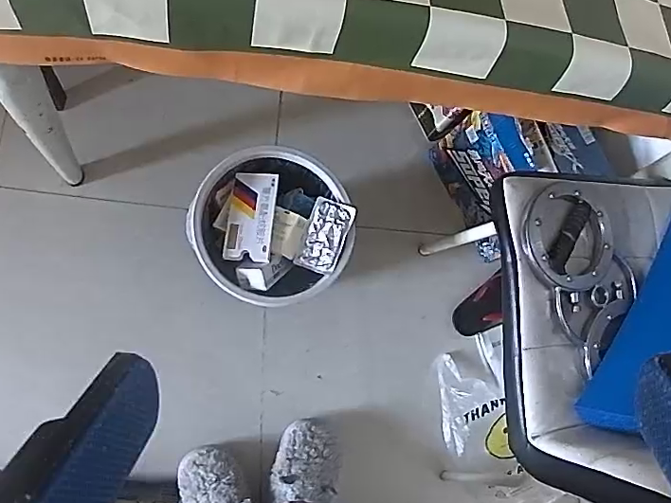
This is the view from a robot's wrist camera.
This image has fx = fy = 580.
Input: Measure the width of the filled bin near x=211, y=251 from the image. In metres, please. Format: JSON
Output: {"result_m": 0.256}
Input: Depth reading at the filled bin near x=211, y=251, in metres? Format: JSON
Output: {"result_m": 0.837}
